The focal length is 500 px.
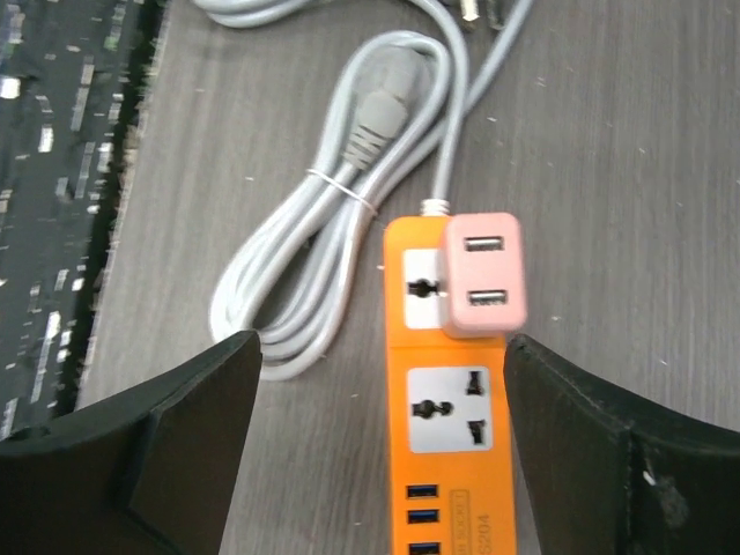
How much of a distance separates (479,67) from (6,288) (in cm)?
25.4

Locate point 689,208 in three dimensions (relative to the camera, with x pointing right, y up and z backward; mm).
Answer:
(162, 35, -246)

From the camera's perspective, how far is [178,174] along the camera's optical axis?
247mm

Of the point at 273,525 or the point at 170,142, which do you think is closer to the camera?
the point at 273,525

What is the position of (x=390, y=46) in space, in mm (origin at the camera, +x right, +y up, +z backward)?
(9, 104, -225)

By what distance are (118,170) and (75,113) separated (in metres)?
0.036

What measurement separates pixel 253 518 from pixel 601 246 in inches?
8.17

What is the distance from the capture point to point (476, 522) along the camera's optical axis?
0.193m

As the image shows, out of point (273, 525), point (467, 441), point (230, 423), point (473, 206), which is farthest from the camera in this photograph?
point (473, 206)

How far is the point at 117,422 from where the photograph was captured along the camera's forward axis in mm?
82

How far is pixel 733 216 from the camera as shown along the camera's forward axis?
9.65 inches

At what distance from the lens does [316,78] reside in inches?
10.08

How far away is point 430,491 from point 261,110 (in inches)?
7.64

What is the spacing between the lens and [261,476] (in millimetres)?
225

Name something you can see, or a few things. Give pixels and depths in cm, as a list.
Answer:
- strip (448, 451): 19.7 cm
- pink plug (486, 275): 16.3 cm

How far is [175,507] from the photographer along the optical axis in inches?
3.68

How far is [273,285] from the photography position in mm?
219

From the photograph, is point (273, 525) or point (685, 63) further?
point (685, 63)
